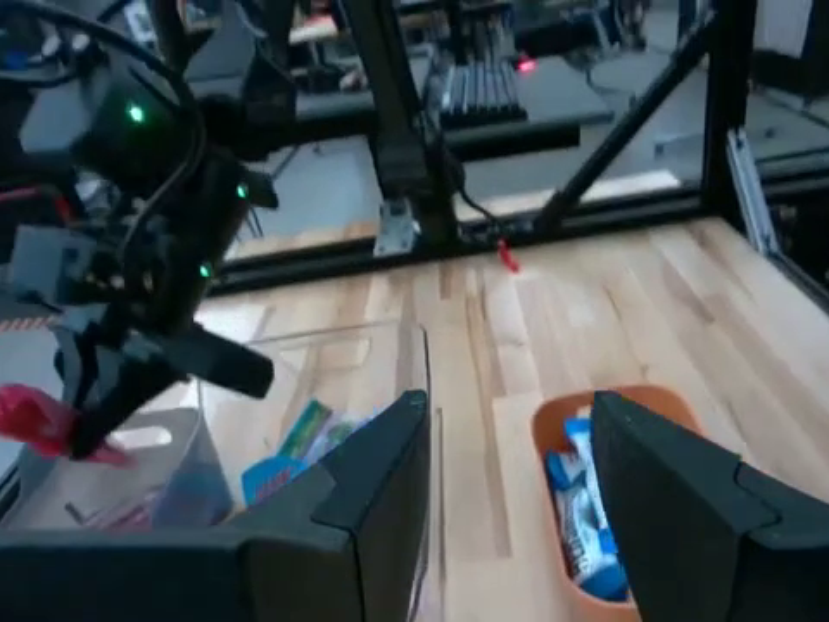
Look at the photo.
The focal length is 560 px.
Getting the TCP in line with the red candy packet at pixel (16, 413) takes 10 in to the left and 4 in down.
The forward offset of the red candy packet at pixel (16, 413) from the gripper's fingertips along the gripper's pointing direction is 7 in.
